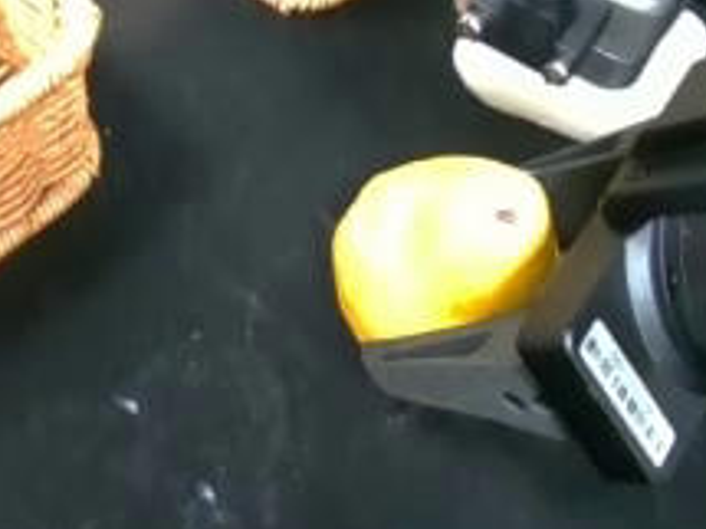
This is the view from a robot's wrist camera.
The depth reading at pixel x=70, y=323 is 32.8 centimeters.
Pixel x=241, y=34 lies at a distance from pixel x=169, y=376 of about 14.2 centimeters.
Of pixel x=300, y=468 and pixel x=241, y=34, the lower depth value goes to pixel x=300, y=468.
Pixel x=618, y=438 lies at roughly 25.2 centimeters from the camera.
